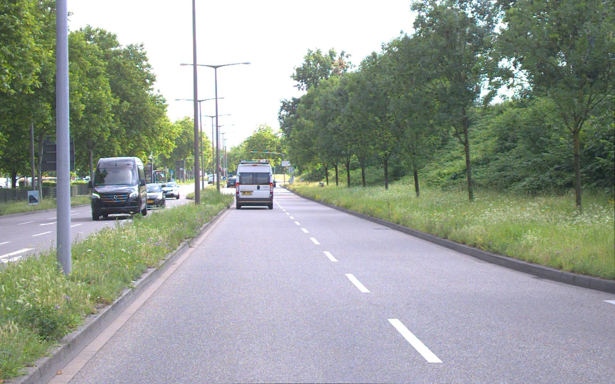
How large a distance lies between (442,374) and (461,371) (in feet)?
1.06

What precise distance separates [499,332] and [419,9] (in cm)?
3643

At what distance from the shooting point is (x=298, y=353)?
9.92m

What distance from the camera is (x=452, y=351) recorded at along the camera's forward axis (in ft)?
33.0

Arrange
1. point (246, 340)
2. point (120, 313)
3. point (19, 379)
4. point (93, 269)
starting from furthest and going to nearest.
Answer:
point (93, 269) > point (120, 313) > point (246, 340) > point (19, 379)

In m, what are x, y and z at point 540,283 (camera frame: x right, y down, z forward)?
(3.67, 1.48, 17.15)

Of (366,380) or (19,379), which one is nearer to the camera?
(19,379)

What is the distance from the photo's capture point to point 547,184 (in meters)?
41.4

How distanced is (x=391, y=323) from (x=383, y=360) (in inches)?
95.4

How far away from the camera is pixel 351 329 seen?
1161 centimetres

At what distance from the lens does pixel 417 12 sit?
153 feet

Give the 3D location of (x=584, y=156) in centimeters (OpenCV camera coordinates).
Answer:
(969, -107, 3809)

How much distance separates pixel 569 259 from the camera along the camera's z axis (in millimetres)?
18453

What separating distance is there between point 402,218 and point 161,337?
27.4 meters

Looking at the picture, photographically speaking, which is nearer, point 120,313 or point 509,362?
point 509,362

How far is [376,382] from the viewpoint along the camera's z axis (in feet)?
27.9

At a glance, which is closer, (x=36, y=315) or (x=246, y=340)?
(x=36, y=315)

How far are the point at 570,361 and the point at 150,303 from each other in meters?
5.94

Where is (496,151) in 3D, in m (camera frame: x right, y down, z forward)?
(11.18, -2.14, 64.44)

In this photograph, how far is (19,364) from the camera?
7.83 m

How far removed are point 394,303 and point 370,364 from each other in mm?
4655

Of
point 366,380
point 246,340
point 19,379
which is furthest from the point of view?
point 246,340

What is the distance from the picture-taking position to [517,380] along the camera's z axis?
28.2 feet
